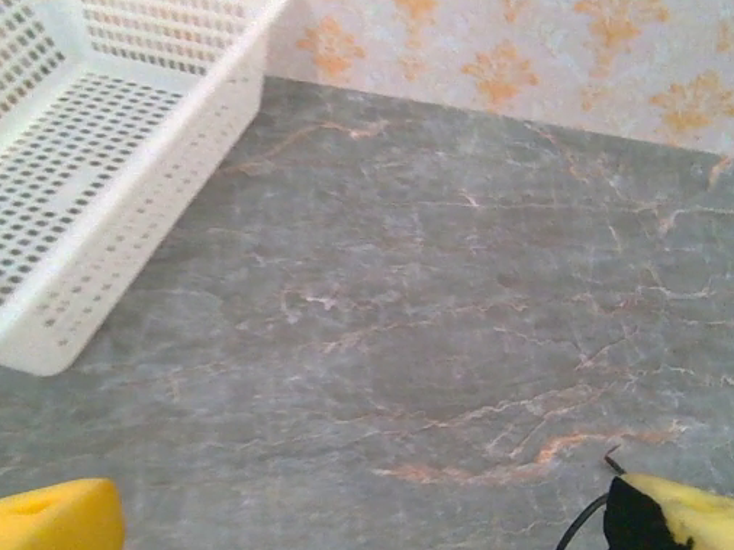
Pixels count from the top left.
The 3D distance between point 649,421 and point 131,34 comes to 50.0 centimetres.
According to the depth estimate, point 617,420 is 33.2 centimetres from the camera.
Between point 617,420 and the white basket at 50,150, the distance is 46.5 centimetres.
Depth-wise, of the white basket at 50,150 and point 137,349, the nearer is point 137,349.
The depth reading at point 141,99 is 49.6 centimetres.
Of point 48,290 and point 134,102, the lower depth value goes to point 48,290.
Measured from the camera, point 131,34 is 49.5 centimetres away.
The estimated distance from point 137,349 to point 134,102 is 24.5 centimetres.
